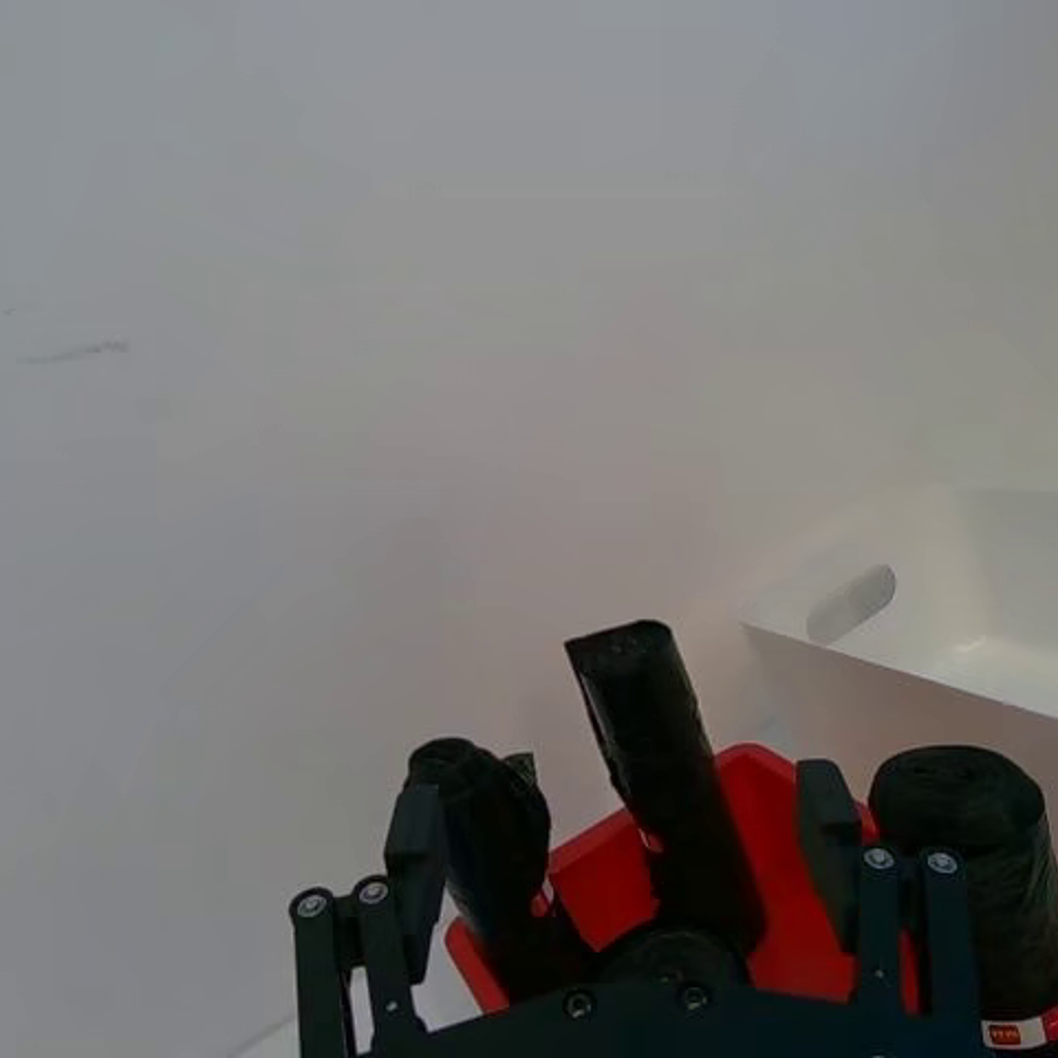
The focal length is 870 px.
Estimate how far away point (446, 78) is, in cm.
43.6
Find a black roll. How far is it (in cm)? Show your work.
Pixel: (631, 673)
Edges: (629, 807), (717, 777)
Apparent span = √((717 - 629)² + (807 - 777)²) = 93 px
True span ≈ 4.1 cm
Distance from the camera = focal length × true span / apparent span = 870 × 4.1 / 93 = 38.4 cm
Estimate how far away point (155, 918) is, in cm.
42.4
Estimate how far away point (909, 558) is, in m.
0.564
